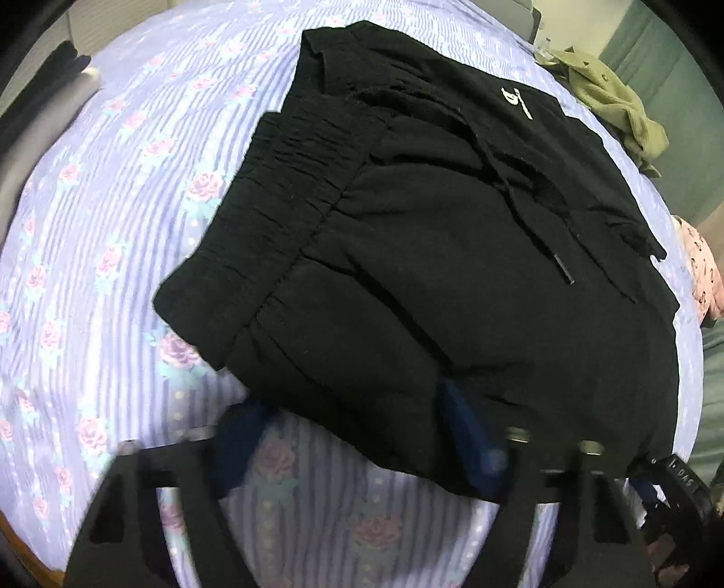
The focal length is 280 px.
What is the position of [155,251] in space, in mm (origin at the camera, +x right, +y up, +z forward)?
(-99, 27, 107)

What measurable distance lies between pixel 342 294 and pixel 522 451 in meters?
0.082

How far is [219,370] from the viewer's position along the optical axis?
9.9 cm

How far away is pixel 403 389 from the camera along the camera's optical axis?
9.7 centimetres

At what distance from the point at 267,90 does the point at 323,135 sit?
0.093 m

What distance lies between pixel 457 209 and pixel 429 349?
67 millimetres

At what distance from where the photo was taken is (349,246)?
0.106m

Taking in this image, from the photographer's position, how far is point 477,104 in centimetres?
17.2

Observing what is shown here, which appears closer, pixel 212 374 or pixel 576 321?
pixel 212 374

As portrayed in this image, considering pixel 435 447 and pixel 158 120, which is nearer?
pixel 435 447

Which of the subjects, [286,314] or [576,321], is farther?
[576,321]

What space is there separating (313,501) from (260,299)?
0.276 feet

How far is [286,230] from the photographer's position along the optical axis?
0.105 metres

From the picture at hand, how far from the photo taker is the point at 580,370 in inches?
4.52

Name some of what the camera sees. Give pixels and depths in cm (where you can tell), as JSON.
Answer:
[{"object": "black pants", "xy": [453, 279], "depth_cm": 10.9}, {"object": "drawstring", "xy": [564, 269], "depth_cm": 12.8}, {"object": "gathered elastic waistband", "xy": [279, 198], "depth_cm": 10.9}, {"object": "small white logo", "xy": [515, 102], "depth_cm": 21.2}, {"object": "olive garment", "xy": [606, 98]}, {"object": "pink patterned cloth", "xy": [702, 276]}]

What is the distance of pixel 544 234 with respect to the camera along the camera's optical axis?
0.438 ft

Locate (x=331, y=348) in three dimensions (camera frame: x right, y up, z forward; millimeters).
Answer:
(-10, -14, 97)

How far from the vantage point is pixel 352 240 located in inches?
4.20
